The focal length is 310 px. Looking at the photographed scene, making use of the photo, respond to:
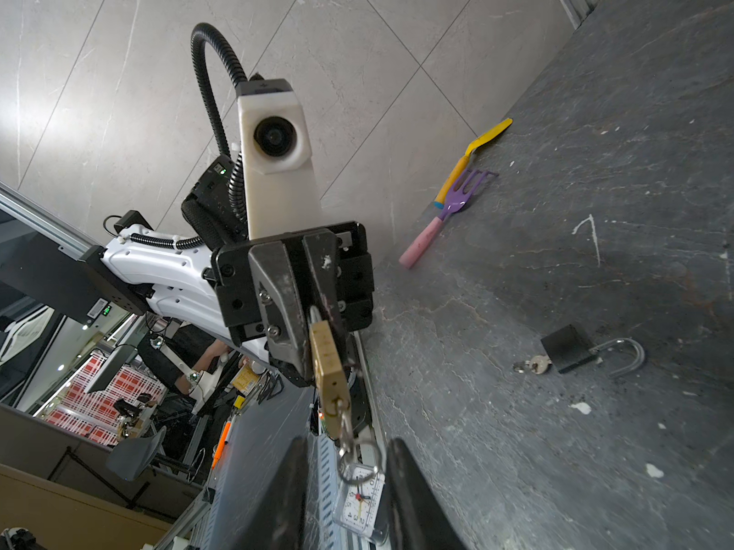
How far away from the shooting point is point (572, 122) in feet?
1.497

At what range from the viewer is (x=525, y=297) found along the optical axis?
1.142 feet

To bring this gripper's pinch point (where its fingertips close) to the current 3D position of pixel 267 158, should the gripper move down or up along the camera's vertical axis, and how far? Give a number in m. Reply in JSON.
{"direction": "up", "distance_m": 0.108}

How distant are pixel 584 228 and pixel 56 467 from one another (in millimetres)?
3389

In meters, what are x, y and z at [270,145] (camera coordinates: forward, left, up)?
(0.157, 0.050, 0.063)

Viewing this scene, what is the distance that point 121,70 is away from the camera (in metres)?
0.562

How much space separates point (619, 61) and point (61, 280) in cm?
119.6

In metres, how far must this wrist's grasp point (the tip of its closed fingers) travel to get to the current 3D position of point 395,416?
0.326

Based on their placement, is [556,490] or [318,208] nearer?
[318,208]

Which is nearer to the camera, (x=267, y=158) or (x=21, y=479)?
(x=267, y=158)

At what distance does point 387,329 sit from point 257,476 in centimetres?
36.3

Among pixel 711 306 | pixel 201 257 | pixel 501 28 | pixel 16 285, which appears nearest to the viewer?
pixel 711 306

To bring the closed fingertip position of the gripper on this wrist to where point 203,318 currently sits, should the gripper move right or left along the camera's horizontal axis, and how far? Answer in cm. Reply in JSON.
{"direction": "left", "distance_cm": 23.2}

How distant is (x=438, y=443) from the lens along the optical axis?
12.88 inches

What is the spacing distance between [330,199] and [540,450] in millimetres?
597

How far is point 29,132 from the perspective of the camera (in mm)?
569

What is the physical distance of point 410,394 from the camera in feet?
1.305

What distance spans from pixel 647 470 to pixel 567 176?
1.026ft

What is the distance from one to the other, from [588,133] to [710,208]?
7.73 inches

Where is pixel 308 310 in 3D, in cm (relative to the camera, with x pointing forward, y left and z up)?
(14.9, 2.9, -1.6)

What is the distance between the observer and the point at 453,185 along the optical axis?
1.900 ft

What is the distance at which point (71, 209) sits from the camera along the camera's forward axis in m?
0.631

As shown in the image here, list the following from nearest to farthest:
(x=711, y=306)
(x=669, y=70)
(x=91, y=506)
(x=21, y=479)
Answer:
(x=711, y=306) → (x=669, y=70) → (x=21, y=479) → (x=91, y=506)

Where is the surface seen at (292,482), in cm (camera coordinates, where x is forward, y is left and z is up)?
(7.1, 1.8, -4.5)

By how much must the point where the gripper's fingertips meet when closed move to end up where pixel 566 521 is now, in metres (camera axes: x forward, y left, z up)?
(0.125, -0.143, -0.106)

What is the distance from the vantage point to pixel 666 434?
0.209m

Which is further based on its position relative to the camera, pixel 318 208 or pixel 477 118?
pixel 477 118
